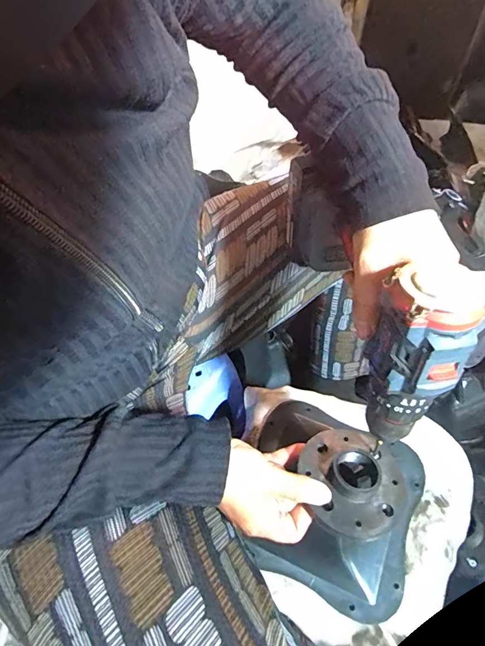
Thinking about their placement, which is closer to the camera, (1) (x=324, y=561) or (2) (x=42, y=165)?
(2) (x=42, y=165)

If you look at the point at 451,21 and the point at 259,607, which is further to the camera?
the point at 451,21

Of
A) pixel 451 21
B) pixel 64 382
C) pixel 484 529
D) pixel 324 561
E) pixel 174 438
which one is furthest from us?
pixel 451 21

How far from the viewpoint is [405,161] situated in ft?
0.924

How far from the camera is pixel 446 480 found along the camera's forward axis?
0.451 m

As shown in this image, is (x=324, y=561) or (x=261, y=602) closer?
(x=261, y=602)

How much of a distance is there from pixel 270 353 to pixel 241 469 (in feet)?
1.405

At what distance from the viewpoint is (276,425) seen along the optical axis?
487 mm

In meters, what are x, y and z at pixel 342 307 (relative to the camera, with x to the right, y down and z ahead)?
(0.148, -0.023, 0.599)

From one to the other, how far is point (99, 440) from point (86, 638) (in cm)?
12.0

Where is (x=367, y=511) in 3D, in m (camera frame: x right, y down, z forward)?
(0.106, 0.161, 0.342)

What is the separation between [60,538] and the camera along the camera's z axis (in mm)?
287

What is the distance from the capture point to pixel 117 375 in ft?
1.097

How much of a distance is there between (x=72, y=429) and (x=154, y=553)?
0.109 m

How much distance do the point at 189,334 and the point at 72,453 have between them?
195 mm

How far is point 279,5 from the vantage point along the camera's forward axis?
0.304 m

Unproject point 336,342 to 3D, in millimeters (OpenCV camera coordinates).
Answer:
(146, 30, 621)

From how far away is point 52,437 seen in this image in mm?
296

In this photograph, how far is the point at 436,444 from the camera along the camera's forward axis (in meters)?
0.475

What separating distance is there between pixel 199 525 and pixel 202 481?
0.135ft

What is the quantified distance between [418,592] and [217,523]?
0.754 ft

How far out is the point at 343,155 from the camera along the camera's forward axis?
0.297m

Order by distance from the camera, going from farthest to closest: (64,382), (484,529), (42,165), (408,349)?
(484,529)
(64,382)
(408,349)
(42,165)
